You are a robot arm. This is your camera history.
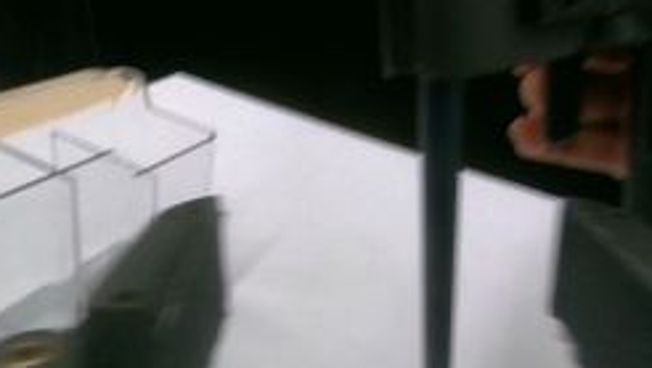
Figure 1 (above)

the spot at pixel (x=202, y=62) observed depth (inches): 46
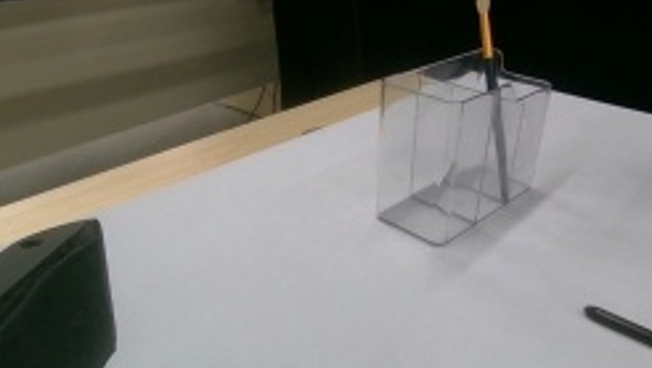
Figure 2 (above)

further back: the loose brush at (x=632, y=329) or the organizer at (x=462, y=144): organizer
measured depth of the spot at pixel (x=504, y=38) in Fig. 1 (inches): 4
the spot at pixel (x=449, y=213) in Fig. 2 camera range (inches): 15
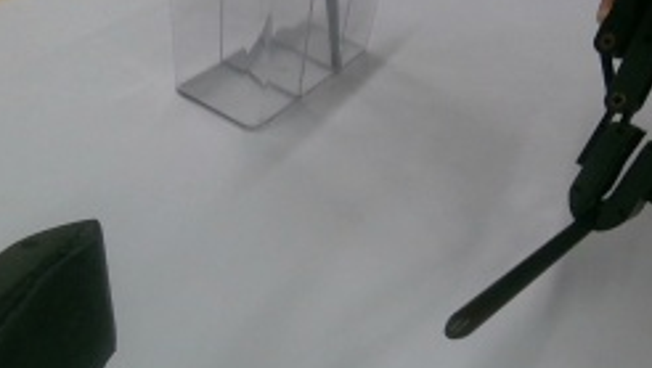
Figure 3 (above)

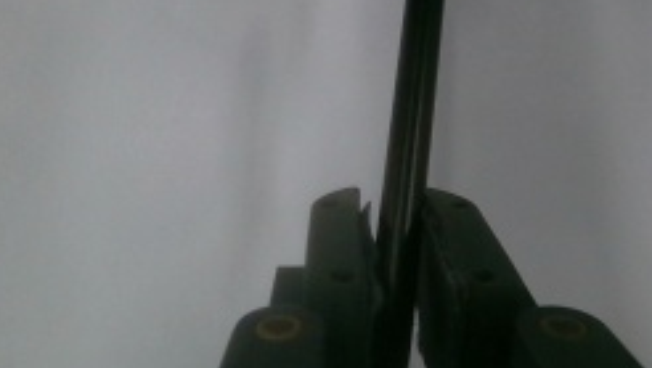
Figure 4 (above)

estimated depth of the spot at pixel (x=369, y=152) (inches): 6
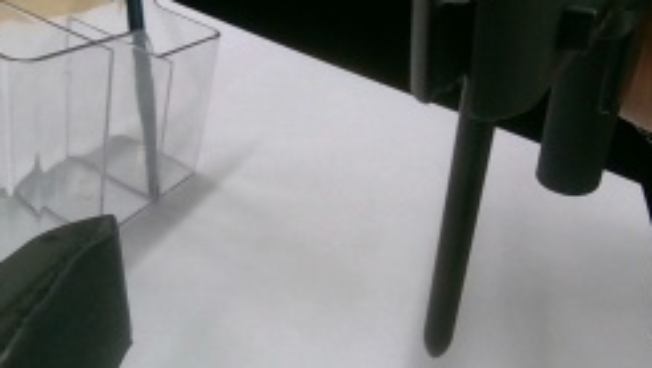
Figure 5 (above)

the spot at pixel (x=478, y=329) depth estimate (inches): 11
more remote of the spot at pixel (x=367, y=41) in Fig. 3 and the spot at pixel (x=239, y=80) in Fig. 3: spot at pixel (x=367, y=41) in Fig. 3
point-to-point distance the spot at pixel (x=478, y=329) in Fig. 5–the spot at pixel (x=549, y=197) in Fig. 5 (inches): 7
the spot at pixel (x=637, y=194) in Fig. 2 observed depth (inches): 17
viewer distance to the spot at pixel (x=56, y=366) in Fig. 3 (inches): 3
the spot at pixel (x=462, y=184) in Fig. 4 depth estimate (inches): 6
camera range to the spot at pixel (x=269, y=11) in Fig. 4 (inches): 7
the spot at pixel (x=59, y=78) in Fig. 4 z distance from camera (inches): 7
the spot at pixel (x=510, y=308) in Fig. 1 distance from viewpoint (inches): 13
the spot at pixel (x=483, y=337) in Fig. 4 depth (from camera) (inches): 3
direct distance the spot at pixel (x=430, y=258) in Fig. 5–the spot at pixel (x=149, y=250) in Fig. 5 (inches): 6
